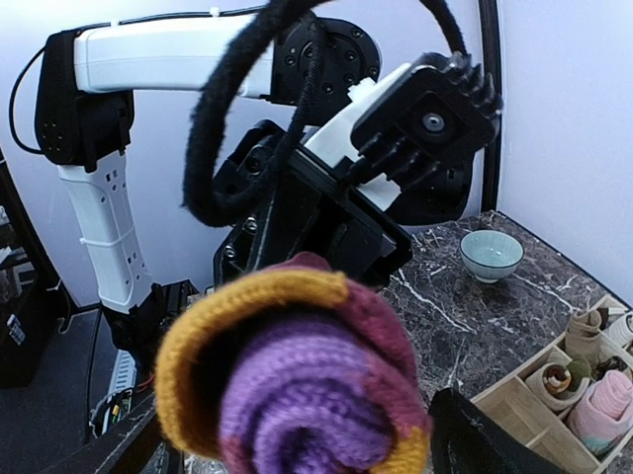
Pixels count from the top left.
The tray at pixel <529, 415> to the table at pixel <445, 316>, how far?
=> Roughly 21.0 cm.
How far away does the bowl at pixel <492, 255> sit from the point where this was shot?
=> Roughly 54.1 cm.
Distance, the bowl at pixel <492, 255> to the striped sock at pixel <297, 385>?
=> Roughly 60.5 cm.
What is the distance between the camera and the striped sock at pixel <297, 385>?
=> Roughly 3.5 cm.
